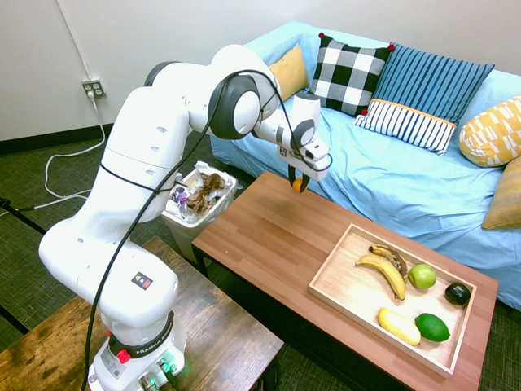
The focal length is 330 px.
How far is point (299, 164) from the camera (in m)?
1.058
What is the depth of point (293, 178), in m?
1.135
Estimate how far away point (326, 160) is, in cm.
99.6
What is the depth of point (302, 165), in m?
1.051
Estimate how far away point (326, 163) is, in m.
0.996
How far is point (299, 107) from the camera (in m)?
0.886
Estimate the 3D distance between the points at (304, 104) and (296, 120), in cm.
5.8
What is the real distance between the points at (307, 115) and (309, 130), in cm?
4.3
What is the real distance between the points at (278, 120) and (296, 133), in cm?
6.5
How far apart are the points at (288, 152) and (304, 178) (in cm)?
10.0
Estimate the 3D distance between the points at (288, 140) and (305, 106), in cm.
10.7
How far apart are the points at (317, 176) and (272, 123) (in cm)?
23.6
